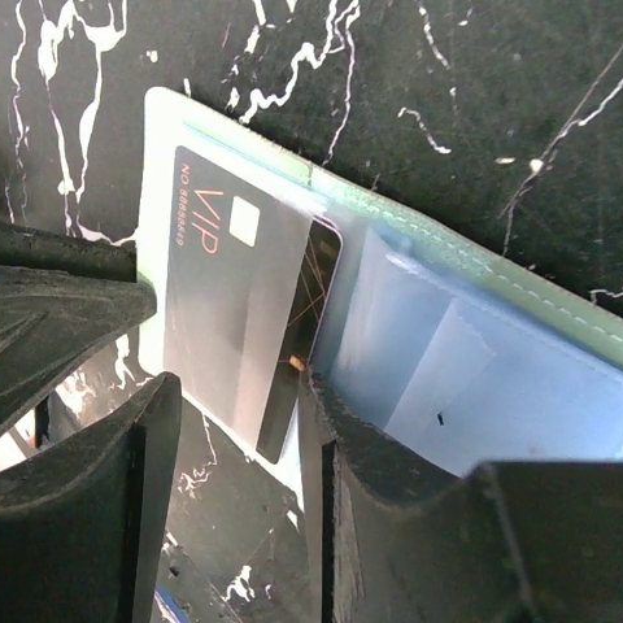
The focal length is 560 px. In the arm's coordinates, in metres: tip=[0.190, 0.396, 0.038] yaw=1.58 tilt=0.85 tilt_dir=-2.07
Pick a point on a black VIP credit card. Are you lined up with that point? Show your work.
Black VIP credit card: pixel (255, 252)
Where the gripper would land if lowered vertically: (264, 367)
Gap right in the picture ≈ -0.004 m
Gap up in the picture ≈ 0.033 m
Picture right, in the arm's axes = (cos(yaw), sin(yaw)) = (cos(1.58), sin(1.58)) = (-0.009, 1.000)
Picture up, in the arm's axes = (-sin(yaw), cos(yaw)) = (-1.000, -0.009)
Move = gap right × picture right + gap up × picture up = -0.004 × (-0.009, 1.000) + 0.033 × (-1.000, -0.009) = (-0.033, -0.004) m
New position = tip + move = (0.190, 0.396) + (-0.033, -0.004) = (0.157, 0.392) m
Length of the move = √((-0.033)² + (-0.004)²) = 0.033 m
Lined up (within 0.02 m)? 0.033 ≥ 0.02, so no
